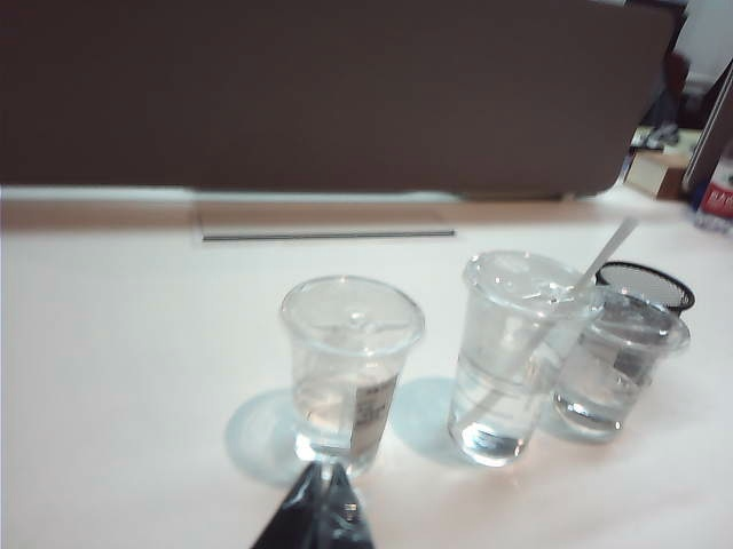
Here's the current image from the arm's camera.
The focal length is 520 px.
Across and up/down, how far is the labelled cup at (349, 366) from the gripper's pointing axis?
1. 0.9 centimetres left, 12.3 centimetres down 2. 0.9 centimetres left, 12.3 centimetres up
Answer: 1
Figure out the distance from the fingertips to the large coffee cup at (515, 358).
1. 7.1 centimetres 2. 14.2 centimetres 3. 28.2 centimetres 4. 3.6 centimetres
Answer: 3
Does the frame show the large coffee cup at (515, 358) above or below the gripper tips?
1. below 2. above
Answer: 2
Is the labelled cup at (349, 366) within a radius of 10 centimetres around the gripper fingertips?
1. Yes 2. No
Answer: 2
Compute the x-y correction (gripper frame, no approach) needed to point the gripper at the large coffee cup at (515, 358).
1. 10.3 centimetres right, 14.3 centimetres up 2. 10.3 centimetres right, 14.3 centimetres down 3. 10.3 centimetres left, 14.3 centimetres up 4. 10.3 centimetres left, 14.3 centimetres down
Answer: 2
